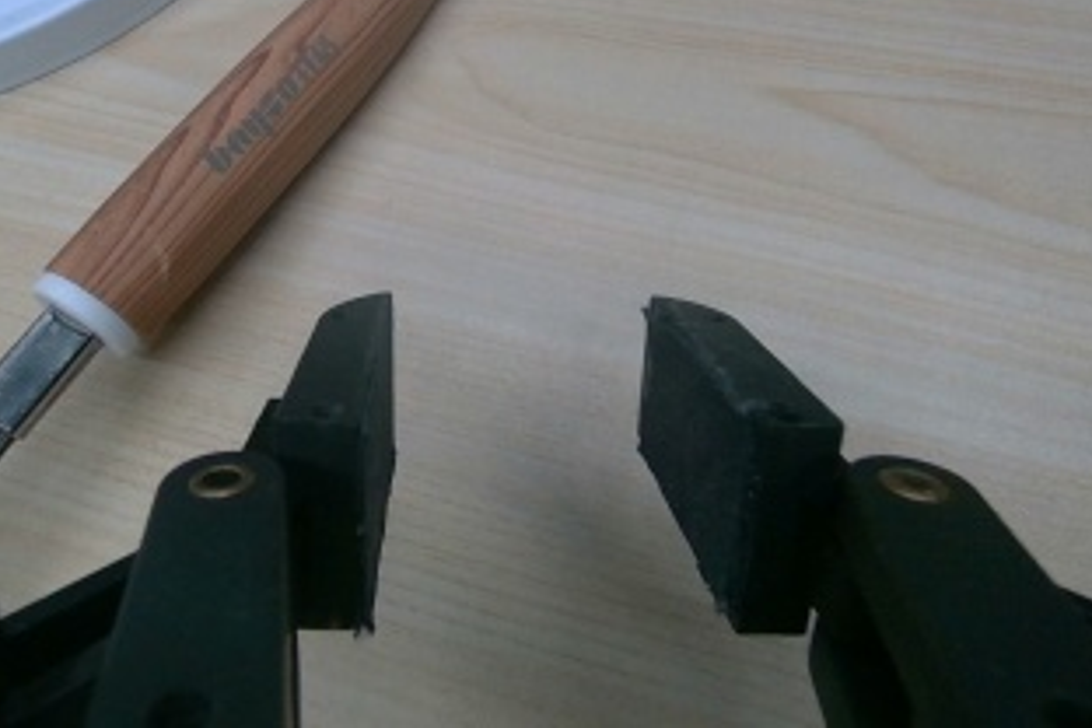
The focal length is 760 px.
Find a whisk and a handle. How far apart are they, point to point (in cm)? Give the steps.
Whisk: pixel (141, 253), depth ~ 13.3 cm
Handle: pixel (183, 208), depth ~ 13.7 cm
Gap across the image ~ 1.0 cm
Depth gap = 13.7 - 13.3 = 0.4 cm
Straight-line distance = sqrt(gap across the image**2 + depth gap**2) = sqrt(1.0**2 + 0.4**2) = 1.1 cm
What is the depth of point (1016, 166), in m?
0.145
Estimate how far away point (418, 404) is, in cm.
13.6
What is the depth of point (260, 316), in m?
0.148
